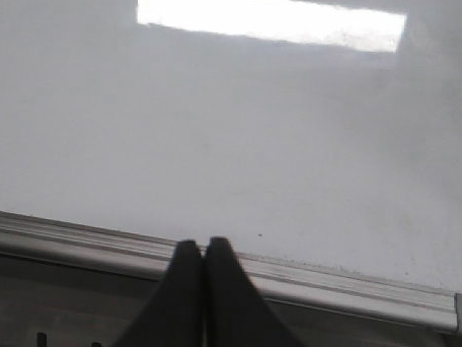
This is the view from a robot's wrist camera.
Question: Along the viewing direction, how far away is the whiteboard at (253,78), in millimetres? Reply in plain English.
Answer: In this image, the depth of the whiteboard is roughly 291 mm.

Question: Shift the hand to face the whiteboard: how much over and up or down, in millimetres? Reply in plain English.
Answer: To line the gripper up with the whiteboard, it should move 32 mm right and 3 mm up.

